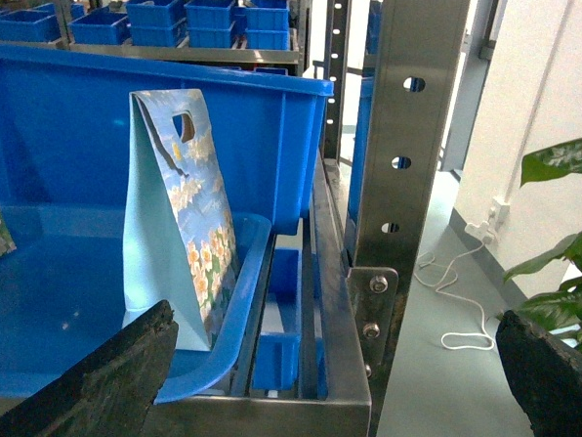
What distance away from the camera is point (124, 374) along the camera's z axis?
76 mm

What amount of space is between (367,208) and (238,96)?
193 millimetres

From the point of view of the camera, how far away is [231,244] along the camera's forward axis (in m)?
0.340

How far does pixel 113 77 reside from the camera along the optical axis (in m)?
0.385

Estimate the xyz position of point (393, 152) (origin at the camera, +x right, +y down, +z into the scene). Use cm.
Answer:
(6.6, -4.2, 25.1)

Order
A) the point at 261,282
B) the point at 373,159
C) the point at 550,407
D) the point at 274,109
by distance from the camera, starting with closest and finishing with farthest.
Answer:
1. the point at 550,407
2. the point at 373,159
3. the point at 261,282
4. the point at 274,109

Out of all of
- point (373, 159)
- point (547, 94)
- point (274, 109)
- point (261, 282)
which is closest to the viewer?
point (373, 159)

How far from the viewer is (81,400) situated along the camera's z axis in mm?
67

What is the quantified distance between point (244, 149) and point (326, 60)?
51.7 centimetres

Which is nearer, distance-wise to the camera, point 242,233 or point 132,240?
point 132,240

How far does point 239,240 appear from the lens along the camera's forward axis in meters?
0.398

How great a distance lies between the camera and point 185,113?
26.1 cm

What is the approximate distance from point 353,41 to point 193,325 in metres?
0.769

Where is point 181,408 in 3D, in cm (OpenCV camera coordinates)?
(-5.6, 9.7, 20.0)

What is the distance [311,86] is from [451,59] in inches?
6.90

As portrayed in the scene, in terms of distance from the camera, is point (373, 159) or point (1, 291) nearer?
point (373, 159)

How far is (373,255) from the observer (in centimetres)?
29.1

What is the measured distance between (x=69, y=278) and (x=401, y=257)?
281 millimetres

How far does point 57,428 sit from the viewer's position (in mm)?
61

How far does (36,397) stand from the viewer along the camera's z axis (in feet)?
0.221

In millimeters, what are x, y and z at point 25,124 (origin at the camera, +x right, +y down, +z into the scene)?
(-270, -96, 407)

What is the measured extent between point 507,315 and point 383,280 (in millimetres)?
203

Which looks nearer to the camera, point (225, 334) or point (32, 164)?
point (225, 334)
